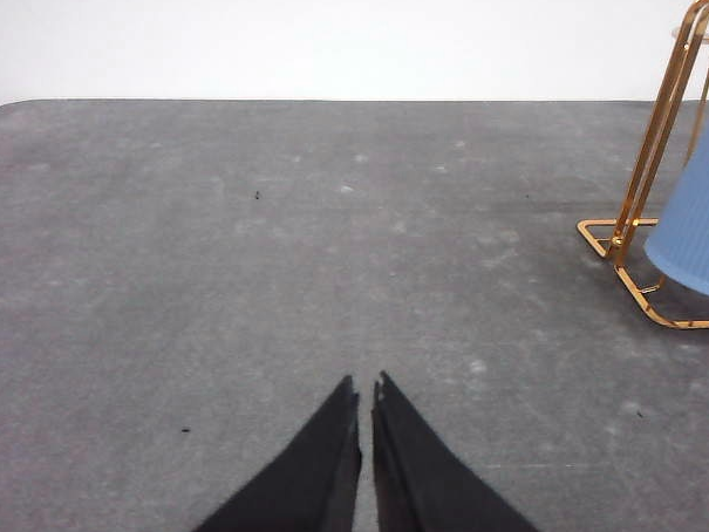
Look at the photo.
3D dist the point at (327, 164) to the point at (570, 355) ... 31.1 centimetres
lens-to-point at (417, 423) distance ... 10.1 centimetres
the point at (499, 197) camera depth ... 46.8 centimetres
